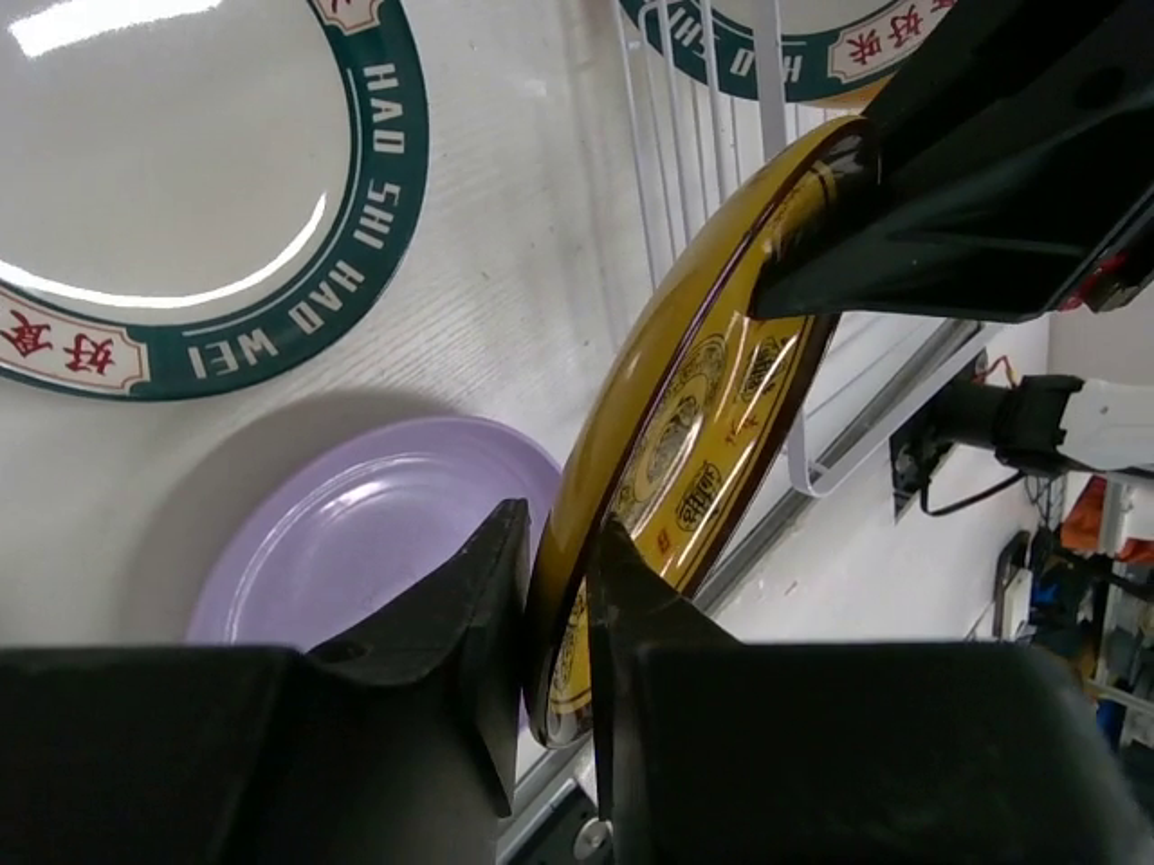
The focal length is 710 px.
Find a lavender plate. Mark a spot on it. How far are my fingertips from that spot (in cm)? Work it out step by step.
Where the fingertips would meet: pixel (554, 519), depth ≈ 14.9 cm
Lavender plate: pixel (390, 503), depth ≈ 30.9 cm
Forward = object depth - fingertip depth = 30.9 - 14.9 = 16.0 cm
Right of the fingertips ≈ -7.8 cm
Down from the fingertips ≈ 1.0 cm
Total distance = sqrt(forward^2 + right^2 + down^2) = sqrt(16.0^2 + (-7.8)^2 + 1.0^2) = 17.8 cm
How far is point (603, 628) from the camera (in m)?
0.083
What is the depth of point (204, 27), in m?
0.219
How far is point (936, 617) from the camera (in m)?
0.870
